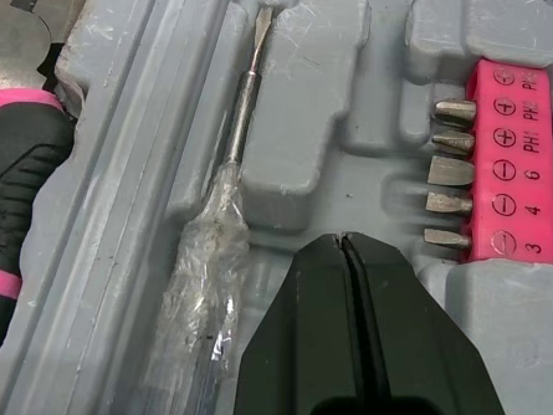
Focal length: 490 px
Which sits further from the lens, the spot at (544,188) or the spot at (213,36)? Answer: Given the spot at (213,36) and the spot at (544,188), the farther one from the lens is the spot at (213,36).
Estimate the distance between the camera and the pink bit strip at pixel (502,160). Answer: The distance from the camera to the pink bit strip at pixel (502,160) is 96 mm.
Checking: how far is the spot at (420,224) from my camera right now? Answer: Along the camera's viewing axis, the spot at (420,224) is 104 mm out.
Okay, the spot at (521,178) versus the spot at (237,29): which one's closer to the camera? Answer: Measured from the camera, the closer of the spot at (521,178) and the spot at (237,29) is the spot at (521,178).
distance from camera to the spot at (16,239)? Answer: The spot at (16,239) is at a depth of 99 mm.
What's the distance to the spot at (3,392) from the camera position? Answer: In this image, the depth of the spot at (3,392) is roughly 88 mm.
